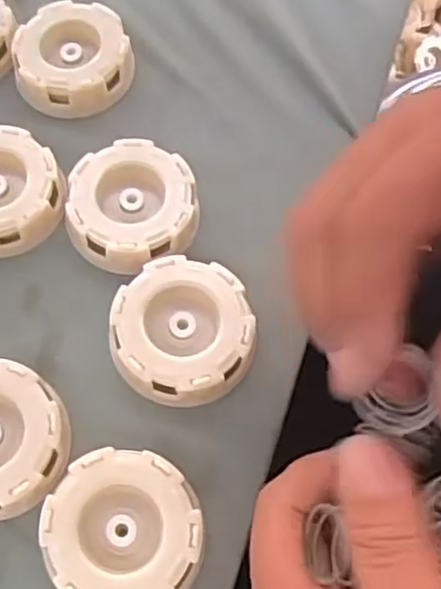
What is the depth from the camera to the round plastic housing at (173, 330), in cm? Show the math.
Edge pixels: (182, 255), (182, 407)
True size across the view ≈ 6.6 cm
Apparent size = 407 - 255 = 152 px
Focal length ≈ 680 px
Depth = focal length × true size / apparent size = 680 × 6.6 / 152 = 29.5 cm
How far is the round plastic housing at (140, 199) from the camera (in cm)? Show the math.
Edge pixels: (132, 138), (132, 275)
True size across the view ≈ 6.5 cm
Apparent size = 275 - 138 = 137 px
Depth = focal length × true size / apparent size = 680 × 6.5 / 137 = 32.3 cm
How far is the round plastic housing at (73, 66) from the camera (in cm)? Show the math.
Edge pixels: (12, 57), (134, 57)
True size across the view ≈ 6.4 cm
Apparent size = 134 - 12 = 122 px
Depth = focal length × true size / apparent size = 680 × 6.4 / 122 = 35.7 cm
